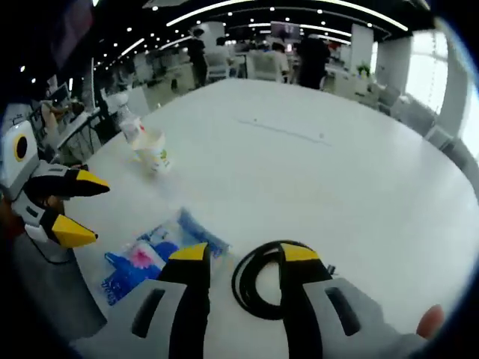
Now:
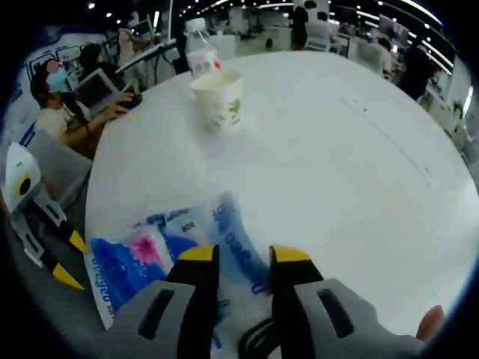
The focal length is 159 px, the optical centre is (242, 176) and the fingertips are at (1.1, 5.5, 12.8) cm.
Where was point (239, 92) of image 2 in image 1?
[164, 143]
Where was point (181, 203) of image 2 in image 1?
[154, 225]
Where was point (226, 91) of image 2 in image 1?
[155, 146]
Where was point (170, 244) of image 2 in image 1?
[159, 248]
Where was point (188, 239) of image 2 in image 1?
[170, 243]
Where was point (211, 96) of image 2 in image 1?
[146, 152]
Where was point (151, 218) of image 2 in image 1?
[139, 238]
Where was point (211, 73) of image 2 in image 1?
[140, 135]
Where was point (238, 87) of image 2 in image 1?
[162, 140]
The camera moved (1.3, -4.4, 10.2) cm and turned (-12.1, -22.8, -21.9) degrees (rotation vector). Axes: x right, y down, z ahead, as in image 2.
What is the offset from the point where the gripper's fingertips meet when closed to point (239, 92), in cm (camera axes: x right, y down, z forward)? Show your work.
Match in image 1: (164, 143)
Lens distortion: too large to triangulate
Depth ≈ 19.1 cm
Right of the camera ≈ -0.4 cm
Down from the camera ≈ -11.3 cm
Offset = (right, down, depth) - fingertips = (-0.4, -11.3, 19.1) - (1.1, 5.5, 12.8) = (-1.5, -16.8, 6.3) cm
Would the fingertips close on that exact spot? no
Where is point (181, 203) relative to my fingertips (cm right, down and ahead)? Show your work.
Match in image 1: (154, 225)
Lens distortion: too large to triangulate
Depth ≈ 17.3 cm
Right of the camera ≈ -7.1 cm
Down from the camera ≈ 3.1 cm
Offset = (right, down, depth) - fingertips = (-7.1, 3.1, 17.3) - (1.1, 5.5, 12.8) = (-8.2, -2.4, 4.5) cm
Would the fingertips close on that exact spot? no
